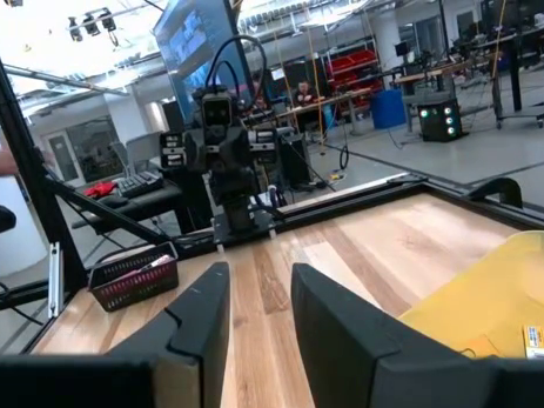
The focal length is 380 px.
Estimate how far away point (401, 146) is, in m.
4.87
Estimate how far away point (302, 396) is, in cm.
34.3
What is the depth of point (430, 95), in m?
4.94
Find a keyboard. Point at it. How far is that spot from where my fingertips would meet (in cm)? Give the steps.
Where the fingertips would meet: at (261, 278), depth ≈ 10.9 cm
Keyboard: at (145, 182), depth ≈ 136.5 cm
Forward = object depth - fingertip depth = 136.5 - 10.9 = 125.6 cm
Right of the fingertips ≈ -29.5 cm
Down from the fingertips ≈ -12.8 cm
Total distance = √(forward² + right² + down²) = √(125.6² + (-29.5)² + (-12.8)²) = 129.7 cm
